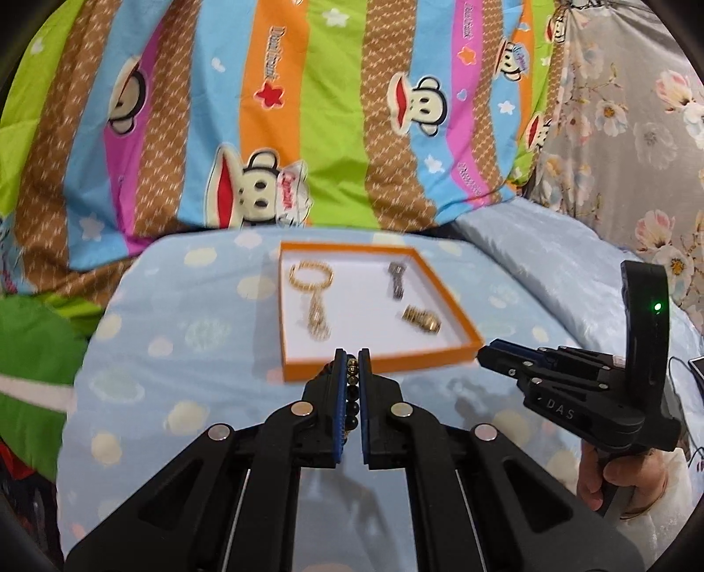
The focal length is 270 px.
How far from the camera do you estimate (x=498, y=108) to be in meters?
0.700

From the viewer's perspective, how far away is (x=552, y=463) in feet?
0.564

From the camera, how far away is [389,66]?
522mm

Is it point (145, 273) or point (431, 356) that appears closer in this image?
point (431, 356)

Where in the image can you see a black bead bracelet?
(352,396)

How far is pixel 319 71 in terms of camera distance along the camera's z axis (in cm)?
46.6

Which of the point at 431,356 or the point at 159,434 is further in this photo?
the point at 431,356

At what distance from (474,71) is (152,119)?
35.35 inches

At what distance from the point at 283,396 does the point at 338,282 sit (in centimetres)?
18.1

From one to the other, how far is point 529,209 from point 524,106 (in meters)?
0.422

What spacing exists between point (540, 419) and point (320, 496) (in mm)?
241

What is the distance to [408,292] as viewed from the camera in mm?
369

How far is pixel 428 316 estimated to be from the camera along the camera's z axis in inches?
12.26

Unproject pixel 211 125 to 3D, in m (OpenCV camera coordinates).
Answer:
(-0.264, -0.302, 0.393)

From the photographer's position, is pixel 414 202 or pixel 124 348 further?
pixel 414 202

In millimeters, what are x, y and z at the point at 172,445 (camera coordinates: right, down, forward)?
(-142, 126, 151)

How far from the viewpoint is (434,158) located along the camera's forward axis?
64.1 cm

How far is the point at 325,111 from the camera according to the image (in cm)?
50.8
